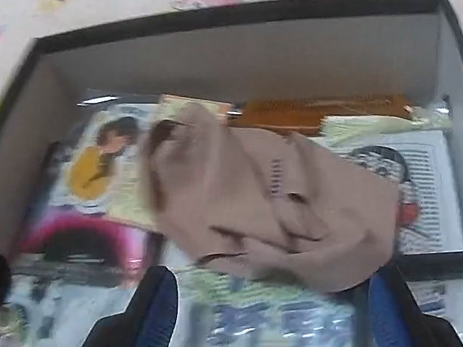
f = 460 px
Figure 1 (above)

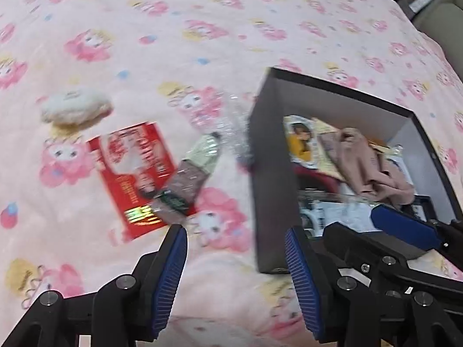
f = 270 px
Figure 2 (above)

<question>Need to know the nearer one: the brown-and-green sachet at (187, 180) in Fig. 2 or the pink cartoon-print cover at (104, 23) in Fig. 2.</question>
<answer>The brown-and-green sachet.</answer>
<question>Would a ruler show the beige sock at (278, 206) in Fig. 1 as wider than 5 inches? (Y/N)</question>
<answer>N.</answer>
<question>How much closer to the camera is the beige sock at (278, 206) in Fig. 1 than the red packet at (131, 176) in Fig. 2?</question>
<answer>2.4 inches.</answer>
